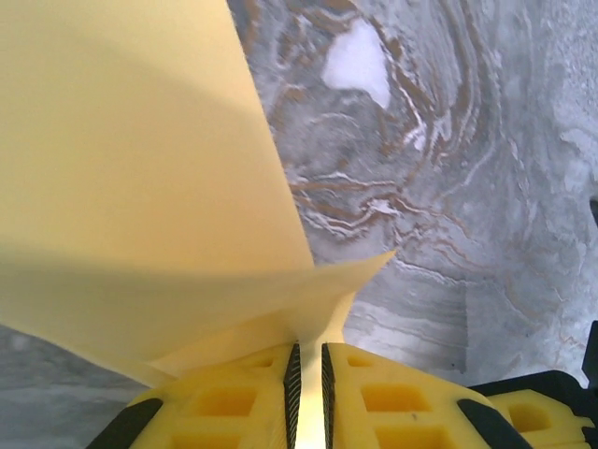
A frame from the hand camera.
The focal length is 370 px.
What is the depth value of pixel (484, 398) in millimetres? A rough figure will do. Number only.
64
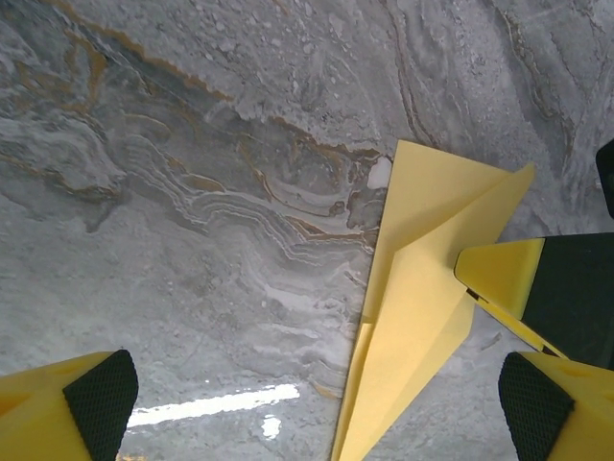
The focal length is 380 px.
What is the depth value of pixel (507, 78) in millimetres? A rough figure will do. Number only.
250
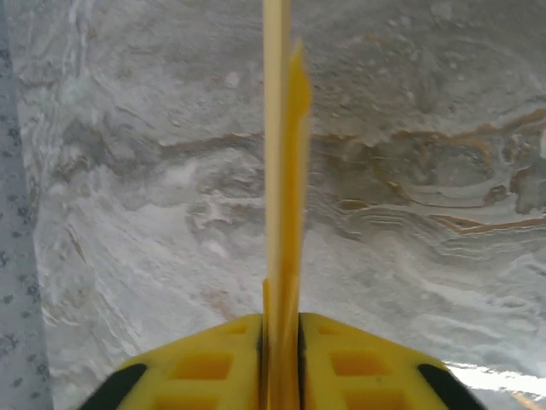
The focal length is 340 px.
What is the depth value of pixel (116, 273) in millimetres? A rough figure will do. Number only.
318
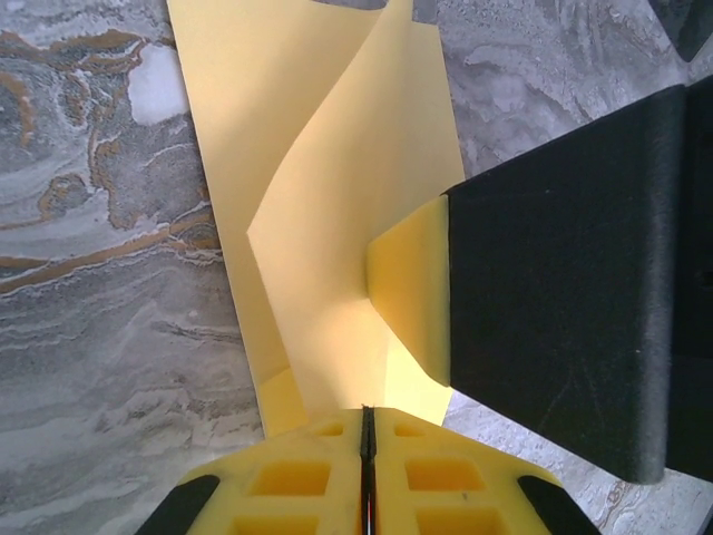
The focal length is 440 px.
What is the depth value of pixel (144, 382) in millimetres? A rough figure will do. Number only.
94
